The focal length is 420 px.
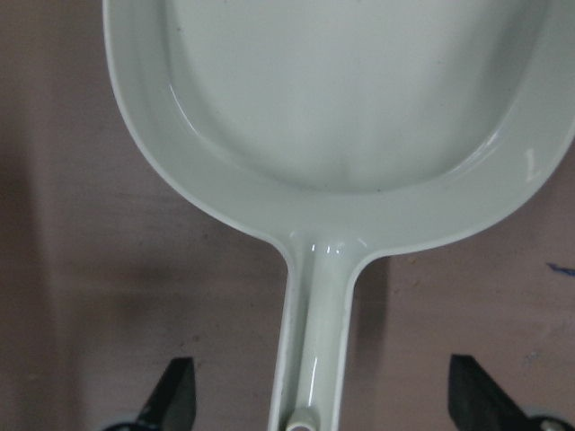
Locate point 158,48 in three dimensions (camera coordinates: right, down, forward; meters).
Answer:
(-0.069, -0.089, 0.221)

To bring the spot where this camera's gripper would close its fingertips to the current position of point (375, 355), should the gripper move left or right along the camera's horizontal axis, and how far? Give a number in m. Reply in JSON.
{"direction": "right", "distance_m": 0.043}

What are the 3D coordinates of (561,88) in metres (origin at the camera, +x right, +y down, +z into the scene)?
(0.129, -0.060, 0.197)

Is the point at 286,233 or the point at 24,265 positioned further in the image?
the point at 24,265

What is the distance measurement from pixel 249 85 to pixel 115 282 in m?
0.14

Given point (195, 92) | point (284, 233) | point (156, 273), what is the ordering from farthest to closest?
point (156, 273) > point (195, 92) > point (284, 233)

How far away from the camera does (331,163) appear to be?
240 mm

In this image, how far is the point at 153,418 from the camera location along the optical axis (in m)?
0.11

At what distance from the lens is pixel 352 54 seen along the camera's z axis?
22.6 centimetres

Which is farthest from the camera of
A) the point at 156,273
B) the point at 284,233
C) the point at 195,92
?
the point at 156,273

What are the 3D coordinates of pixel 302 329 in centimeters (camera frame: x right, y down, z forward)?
(0.6, 5.1, 18.8)

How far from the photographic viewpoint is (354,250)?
183 mm

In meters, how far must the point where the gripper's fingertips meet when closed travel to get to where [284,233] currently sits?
0.06

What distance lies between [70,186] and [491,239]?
253 mm

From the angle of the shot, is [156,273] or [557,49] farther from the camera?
[156,273]

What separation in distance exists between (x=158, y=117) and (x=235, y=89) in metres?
0.05

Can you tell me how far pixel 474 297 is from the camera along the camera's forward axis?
0.26 metres

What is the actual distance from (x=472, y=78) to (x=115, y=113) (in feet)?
0.66

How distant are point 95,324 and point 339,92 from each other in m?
0.21

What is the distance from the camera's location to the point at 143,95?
19.9cm

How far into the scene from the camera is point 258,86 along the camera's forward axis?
231mm

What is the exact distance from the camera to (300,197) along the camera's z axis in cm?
23.3

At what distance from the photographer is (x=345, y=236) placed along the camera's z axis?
193 mm

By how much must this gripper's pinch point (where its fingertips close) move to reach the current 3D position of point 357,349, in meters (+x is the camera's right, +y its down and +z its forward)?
(0.031, 0.028, 0.105)

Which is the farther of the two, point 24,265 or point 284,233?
point 24,265

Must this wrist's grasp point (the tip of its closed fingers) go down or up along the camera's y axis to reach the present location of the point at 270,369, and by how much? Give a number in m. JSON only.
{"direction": "down", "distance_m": 0.042}
